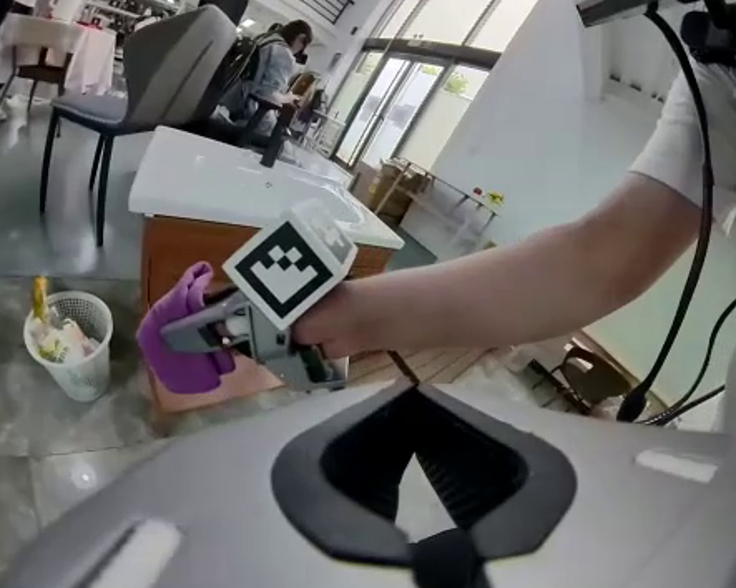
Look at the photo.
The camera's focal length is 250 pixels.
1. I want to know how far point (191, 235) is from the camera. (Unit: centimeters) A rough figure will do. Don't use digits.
thirty-seven centimetres
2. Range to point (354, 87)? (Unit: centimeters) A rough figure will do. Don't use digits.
four hundred twenty-eight centimetres
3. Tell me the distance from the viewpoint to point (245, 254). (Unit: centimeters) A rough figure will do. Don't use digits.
seventeen centimetres
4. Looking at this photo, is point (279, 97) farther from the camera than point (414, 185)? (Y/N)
N
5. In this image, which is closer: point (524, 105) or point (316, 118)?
point (524, 105)
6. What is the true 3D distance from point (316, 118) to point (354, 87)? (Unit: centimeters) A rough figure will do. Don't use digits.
one hundred seven centimetres
